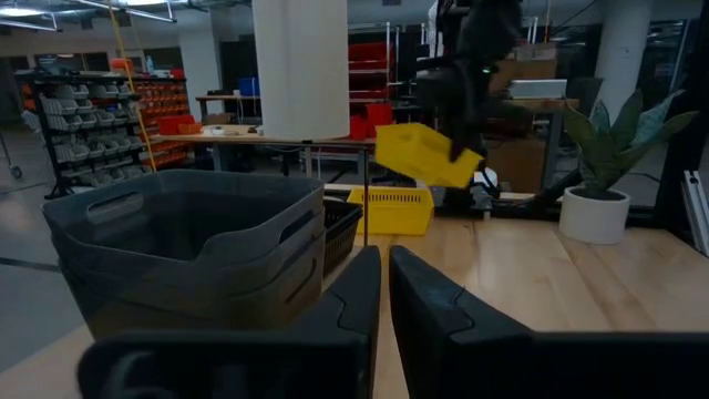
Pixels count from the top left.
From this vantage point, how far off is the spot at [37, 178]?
roughly 3.77 meters

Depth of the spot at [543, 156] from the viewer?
roughly 2.62 meters

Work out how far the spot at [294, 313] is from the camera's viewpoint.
roughly 0.30 meters

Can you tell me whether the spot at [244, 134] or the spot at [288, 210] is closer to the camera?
the spot at [288, 210]

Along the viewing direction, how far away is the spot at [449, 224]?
roughly 0.73 meters

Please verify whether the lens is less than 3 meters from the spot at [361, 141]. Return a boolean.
true

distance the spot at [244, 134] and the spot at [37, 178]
roughly 2.81 meters

